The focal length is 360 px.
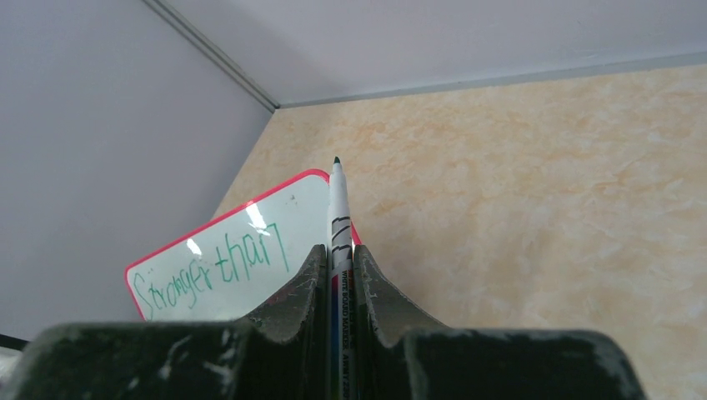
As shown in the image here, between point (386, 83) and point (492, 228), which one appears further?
point (386, 83)

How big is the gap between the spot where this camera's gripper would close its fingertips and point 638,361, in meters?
0.343

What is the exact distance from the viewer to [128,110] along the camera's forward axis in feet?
2.833

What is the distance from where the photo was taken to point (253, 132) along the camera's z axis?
110.0 cm

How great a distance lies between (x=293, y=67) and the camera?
2.922ft

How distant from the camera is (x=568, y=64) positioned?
0.529 m

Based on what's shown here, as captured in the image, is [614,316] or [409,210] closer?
[614,316]

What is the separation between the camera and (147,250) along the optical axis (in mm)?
932

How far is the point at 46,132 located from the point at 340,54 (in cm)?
65.3

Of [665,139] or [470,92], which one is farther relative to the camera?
[470,92]

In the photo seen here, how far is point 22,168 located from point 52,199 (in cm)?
8.1

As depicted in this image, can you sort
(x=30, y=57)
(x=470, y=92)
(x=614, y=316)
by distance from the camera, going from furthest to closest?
(x=30, y=57)
(x=470, y=92)
(x=614, y=316)

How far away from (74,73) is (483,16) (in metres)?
0.848

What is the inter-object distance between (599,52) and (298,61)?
0.615m

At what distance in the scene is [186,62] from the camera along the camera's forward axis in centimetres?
94.1

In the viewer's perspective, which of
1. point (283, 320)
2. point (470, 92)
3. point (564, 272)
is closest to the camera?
point (283, 320)

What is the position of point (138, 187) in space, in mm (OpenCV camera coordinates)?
(-542, -38, 899)

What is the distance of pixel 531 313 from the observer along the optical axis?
1.311 feet

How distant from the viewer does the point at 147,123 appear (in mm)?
895

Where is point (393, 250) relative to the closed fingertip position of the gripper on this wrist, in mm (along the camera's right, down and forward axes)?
(64, 54, 409)

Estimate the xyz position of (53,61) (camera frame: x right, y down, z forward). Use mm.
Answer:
(-640, -300, 758)

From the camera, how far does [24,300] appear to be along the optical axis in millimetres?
772

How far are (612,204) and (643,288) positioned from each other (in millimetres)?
99

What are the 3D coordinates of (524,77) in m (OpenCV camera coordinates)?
(0.273, -0.200, 0.573)

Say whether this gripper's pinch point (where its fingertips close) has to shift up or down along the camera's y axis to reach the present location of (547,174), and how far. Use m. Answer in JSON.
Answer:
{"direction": "up", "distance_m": 0.057}

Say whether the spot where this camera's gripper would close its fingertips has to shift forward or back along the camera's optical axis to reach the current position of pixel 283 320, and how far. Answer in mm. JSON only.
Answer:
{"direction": "back", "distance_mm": 77}

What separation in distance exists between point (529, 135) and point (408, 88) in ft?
0.982
